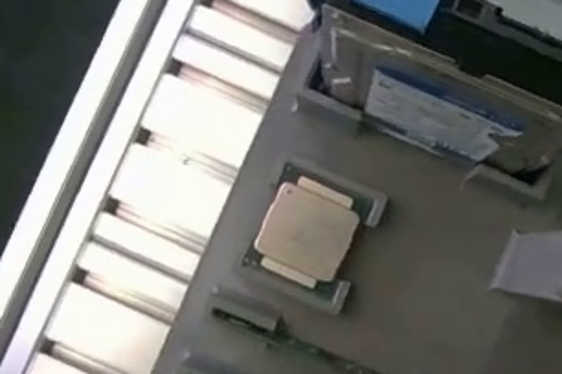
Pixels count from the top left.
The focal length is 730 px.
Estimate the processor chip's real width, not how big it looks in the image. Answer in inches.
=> 1.7 in
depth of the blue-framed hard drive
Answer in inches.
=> 9.2 in
